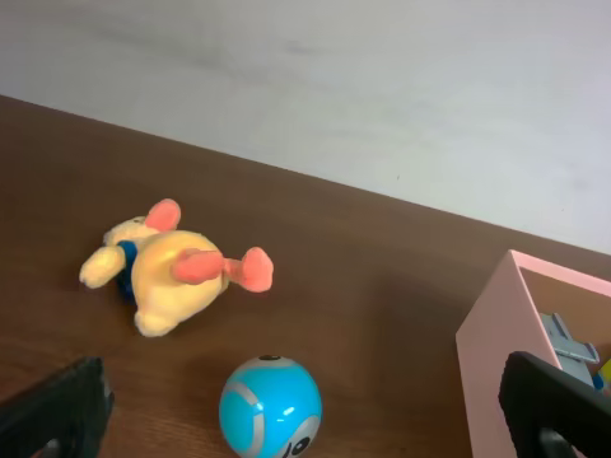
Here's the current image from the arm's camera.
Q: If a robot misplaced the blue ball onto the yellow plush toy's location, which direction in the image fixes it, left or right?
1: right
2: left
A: 1
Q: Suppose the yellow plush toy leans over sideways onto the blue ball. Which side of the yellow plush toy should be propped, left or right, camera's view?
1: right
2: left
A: 1
